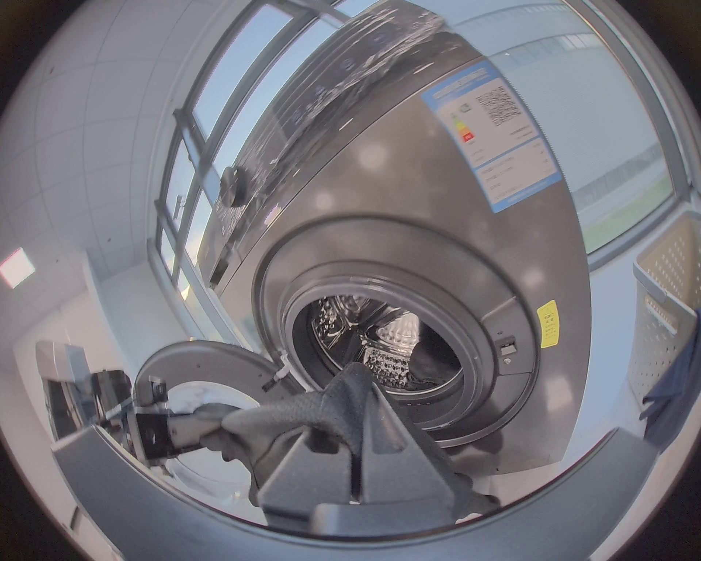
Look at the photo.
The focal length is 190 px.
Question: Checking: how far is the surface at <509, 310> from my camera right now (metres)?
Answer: I'd estimate 0.146m.

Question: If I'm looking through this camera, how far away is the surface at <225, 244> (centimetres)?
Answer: The camera is 27.0cm from the surface at <225, 244>.

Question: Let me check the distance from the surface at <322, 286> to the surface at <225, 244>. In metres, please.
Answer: About 0.186m, straight-line.

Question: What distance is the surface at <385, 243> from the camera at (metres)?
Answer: 0.180m.

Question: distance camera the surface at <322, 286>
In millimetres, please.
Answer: The depth is 232mm.

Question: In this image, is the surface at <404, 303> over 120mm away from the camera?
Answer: yes

